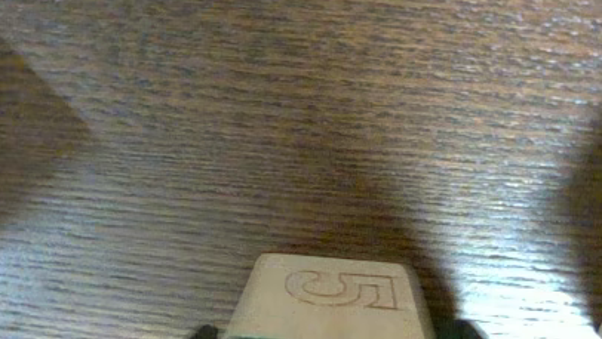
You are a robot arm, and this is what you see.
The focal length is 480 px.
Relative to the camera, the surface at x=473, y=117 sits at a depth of 3.6in.
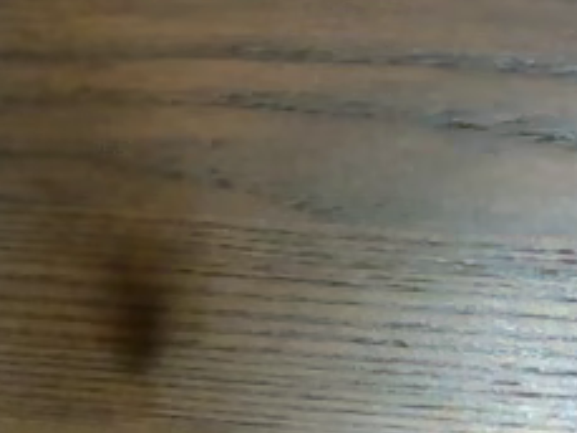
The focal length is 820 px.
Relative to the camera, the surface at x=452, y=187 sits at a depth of 4.1in.
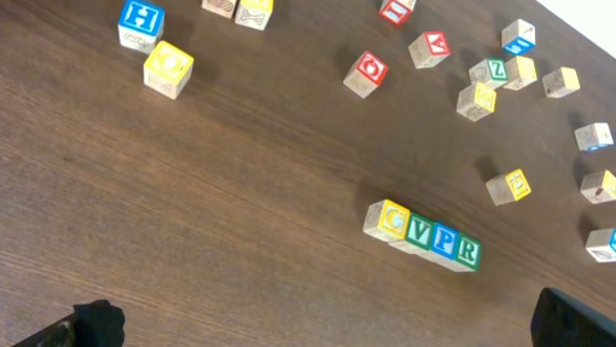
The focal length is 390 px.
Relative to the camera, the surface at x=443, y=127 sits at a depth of 18.5in.
